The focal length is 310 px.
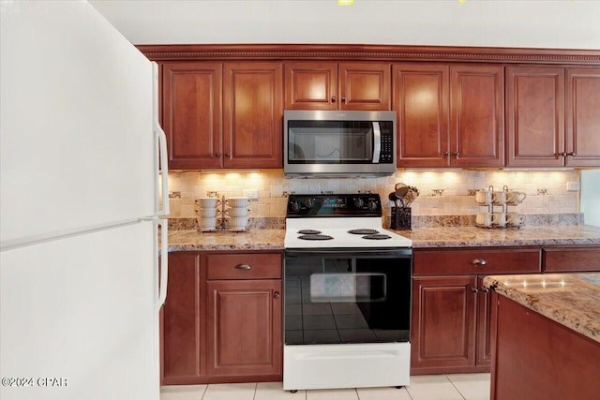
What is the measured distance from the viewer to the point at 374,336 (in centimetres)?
195

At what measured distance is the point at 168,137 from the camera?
2.21 m

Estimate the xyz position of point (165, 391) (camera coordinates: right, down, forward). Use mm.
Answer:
(-852, 1211, 1960)

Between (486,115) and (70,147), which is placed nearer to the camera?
(70,147)

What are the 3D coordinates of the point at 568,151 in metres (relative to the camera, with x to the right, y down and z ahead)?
(2.06, -0.37, 2.37)

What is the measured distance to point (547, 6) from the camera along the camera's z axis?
6.39ft

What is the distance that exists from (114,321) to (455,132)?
7.82 feet

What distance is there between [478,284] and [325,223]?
111cm

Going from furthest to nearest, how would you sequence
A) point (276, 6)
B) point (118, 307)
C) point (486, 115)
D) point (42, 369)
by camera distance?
point (486, 115) → point (276, 6) → point (118, 307) → point (42, 369)

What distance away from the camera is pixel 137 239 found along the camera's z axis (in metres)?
1.08

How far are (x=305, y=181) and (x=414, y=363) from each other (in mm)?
1513

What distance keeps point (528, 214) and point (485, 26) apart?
1585mm

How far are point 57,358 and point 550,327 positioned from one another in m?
1.22

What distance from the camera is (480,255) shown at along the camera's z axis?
2016mm

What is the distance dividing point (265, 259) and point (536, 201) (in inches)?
95.5

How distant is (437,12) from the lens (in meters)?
2.00

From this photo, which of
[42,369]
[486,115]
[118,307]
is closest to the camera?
[42,369]

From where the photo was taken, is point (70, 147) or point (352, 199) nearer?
point (70, 147)

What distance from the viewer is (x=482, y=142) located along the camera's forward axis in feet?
7.69

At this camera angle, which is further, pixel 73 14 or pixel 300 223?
pixel 300 223

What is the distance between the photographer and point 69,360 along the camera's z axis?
741mm

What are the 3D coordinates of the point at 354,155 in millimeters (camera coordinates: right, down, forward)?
(393, -316, 2219)

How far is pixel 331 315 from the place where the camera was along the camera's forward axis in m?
1.94
